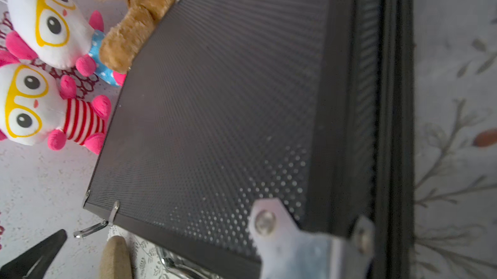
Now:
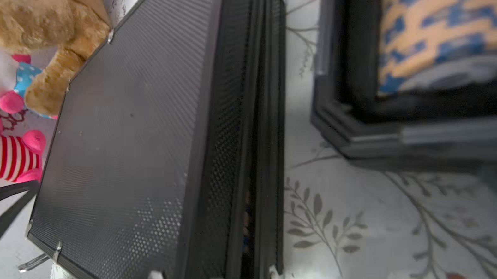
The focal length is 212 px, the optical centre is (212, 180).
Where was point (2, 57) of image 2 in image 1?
[81, 21]
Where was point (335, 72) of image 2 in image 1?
moved
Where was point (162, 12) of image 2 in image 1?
out of view
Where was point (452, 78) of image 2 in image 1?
out of view
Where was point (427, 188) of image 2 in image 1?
out of view
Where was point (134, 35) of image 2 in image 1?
out of view
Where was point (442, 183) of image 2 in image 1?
out of view
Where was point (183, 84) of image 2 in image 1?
out of view
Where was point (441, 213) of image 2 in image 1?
out of view
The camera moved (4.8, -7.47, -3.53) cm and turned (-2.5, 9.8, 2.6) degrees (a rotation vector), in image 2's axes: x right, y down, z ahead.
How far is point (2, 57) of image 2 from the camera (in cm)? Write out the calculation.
In image 1: (81, 21)
Lens distortion: small, but non-square pixels can throw off triangulation
Depth ≈ 35.3 cm
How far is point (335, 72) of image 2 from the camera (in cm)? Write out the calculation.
In image 1: it moved, so can't triangulate
Depth ≈ 8.0 cm
